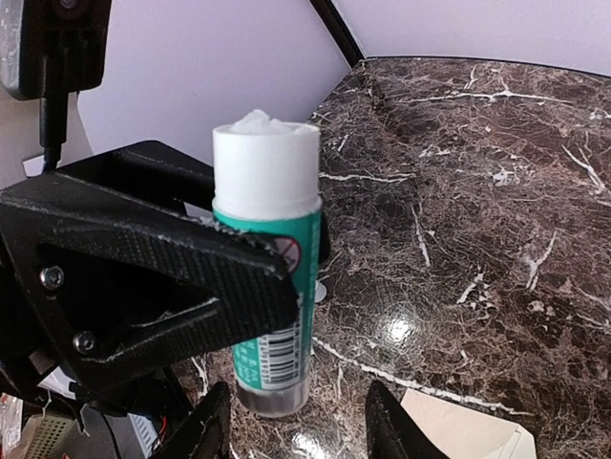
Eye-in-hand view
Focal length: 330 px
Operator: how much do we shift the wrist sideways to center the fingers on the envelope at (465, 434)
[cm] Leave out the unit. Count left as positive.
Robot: -14.3
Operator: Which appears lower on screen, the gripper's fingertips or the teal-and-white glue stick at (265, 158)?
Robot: The gripper's fingertips
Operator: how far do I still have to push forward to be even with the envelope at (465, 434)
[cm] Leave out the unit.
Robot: 5.9
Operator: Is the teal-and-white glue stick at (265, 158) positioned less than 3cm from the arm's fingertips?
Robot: Nope
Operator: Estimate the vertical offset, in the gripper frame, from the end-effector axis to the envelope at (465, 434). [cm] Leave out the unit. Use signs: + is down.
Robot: 16.3
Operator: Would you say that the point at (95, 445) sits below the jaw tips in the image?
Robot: Yep
